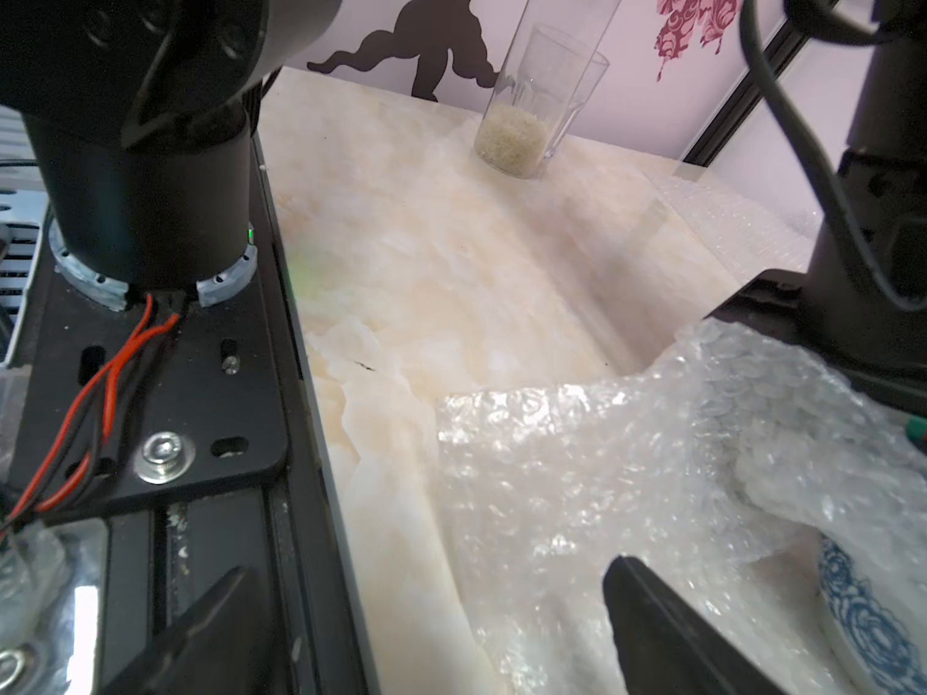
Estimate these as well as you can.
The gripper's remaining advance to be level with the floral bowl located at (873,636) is 2.8 centimeters.
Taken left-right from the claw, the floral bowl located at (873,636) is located 15.4 centimeters right.
